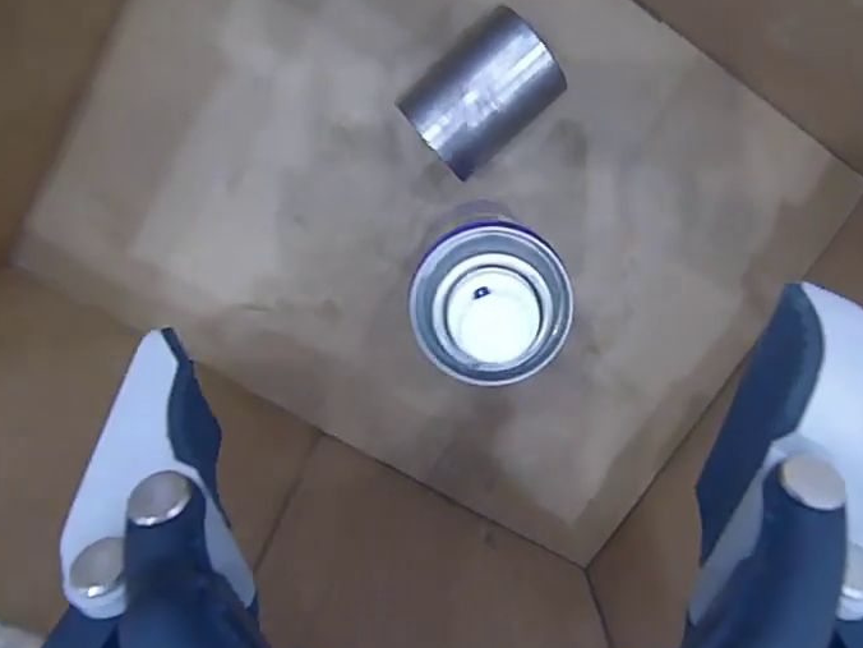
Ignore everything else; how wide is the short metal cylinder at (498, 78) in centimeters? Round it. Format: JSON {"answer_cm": 4}
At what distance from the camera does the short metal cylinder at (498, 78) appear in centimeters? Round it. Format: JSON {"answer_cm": 22}
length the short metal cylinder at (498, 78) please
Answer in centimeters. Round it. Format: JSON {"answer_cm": 6}
